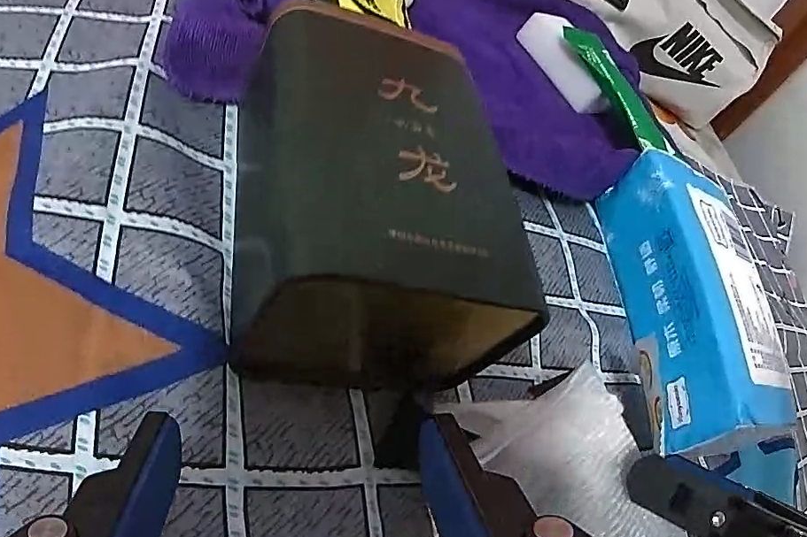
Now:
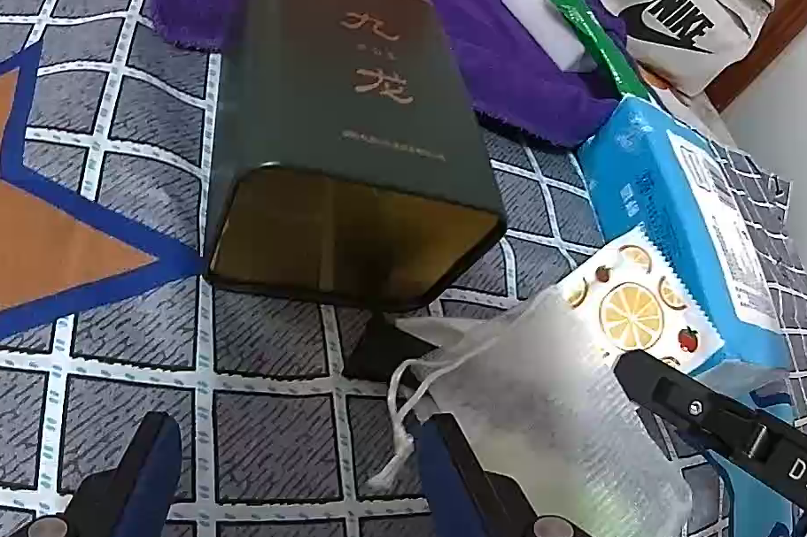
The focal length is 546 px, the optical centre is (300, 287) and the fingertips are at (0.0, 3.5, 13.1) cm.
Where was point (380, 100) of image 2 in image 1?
[424, 189]
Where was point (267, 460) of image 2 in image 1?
out of view
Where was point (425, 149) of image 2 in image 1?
[470, 245]
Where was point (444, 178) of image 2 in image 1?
[488, 278]
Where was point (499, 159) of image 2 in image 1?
[520, 217]
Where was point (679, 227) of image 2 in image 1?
[698, 289]
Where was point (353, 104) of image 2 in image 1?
[396, 196]
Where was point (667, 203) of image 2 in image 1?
[686, 264]
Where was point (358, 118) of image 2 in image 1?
[403, 215]
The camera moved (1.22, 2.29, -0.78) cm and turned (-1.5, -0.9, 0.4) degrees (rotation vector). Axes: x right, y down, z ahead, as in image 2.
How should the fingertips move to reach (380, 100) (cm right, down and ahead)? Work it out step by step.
Match in image 1: (424, 189)
Lens distortion: too large to triangulate
Depth by eye ≈ 14.8 cm
Right of the camera ≈ 2.3 cm
Down from the camera ≈ -5.3 cm
From the fingertips = (right, down, depth) − fingertips = (2.3, -5.3, 14.8) − (0.0, 3.5, 13.1) = (2.3, -8.8, 1.7) cm
Would the fingertips close on that exact spot? no
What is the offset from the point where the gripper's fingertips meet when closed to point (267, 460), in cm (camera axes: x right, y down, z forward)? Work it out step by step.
Match in image 1: out of view, so can't triangulate
Depth by eye ≈ 15.2 cm
Right of the camera ≈ -0.9 cm
Down from the camera ≈ 5.0 cm
From the fingertips = (right, down, depth) − fingertips = (-0.9, 5.0, 15.2) − (0.0, 3.5, 13.1) = (-0.9, 1.5, 2.1) cm
Would the fingertips close on that exact spot? no
